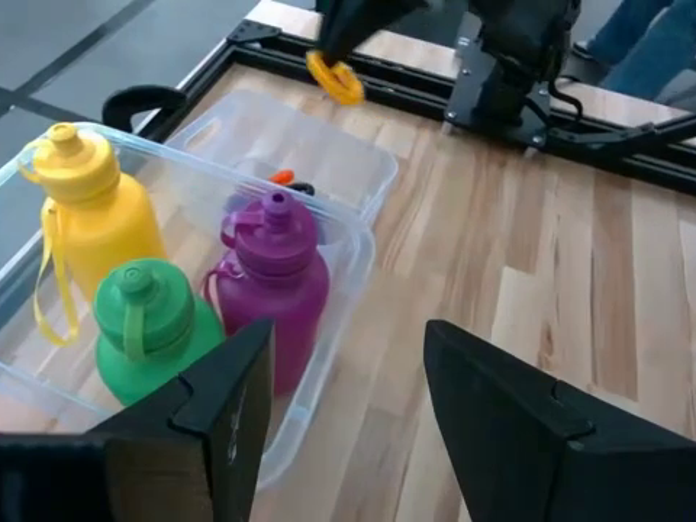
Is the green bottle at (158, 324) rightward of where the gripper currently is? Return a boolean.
False
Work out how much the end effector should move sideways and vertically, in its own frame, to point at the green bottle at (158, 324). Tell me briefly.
You'd move 8.0 centimeters to the left and 4.5 centimeters down.
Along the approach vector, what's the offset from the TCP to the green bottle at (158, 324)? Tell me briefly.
Still 9.9 centimeters.
